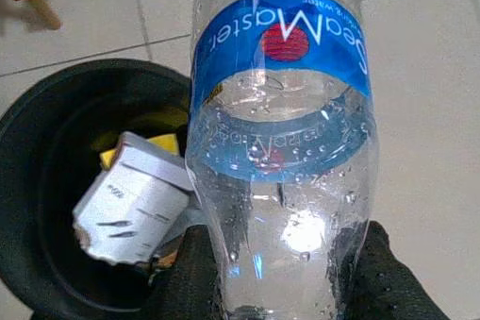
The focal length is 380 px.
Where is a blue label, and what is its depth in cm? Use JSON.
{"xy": [270, 29], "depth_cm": 9.1}
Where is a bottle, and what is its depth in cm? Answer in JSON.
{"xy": [283, 154], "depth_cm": 8.4}
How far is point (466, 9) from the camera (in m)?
0.612
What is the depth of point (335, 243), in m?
0.076
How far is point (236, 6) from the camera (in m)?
0.095
